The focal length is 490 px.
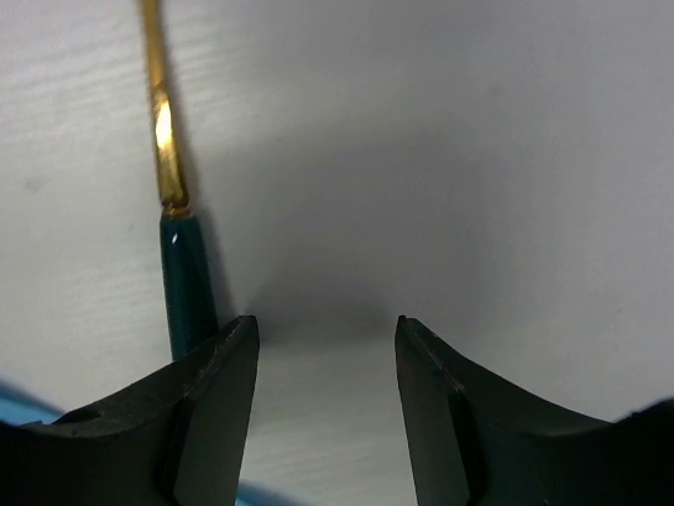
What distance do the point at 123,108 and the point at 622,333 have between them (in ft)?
0.563

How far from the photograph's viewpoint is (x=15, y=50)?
117 millimetres

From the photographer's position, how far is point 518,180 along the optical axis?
0.144m

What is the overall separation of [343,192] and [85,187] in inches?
2.78

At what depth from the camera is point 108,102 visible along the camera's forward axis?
0.406 ft

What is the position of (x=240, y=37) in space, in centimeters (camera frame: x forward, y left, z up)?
(12.2, 2.4, 5.4)

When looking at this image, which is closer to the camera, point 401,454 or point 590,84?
point 590,84

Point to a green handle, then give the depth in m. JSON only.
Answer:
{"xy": [174, 255], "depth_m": 0.136}

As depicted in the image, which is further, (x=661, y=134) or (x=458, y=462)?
(x=661, y=134)

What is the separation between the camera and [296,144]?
133 millimetres

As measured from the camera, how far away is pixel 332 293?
15.0 centimetres

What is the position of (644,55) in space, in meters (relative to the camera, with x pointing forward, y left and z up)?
(0.135, -0.084, 0.054)

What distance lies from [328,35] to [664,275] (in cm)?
13.2

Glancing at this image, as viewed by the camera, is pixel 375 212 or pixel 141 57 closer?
pixel 141 57

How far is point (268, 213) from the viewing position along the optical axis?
139 millimetres

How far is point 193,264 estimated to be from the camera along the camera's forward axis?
13.8cm

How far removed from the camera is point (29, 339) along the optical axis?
14.4 cm

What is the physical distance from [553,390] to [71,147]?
172 mm
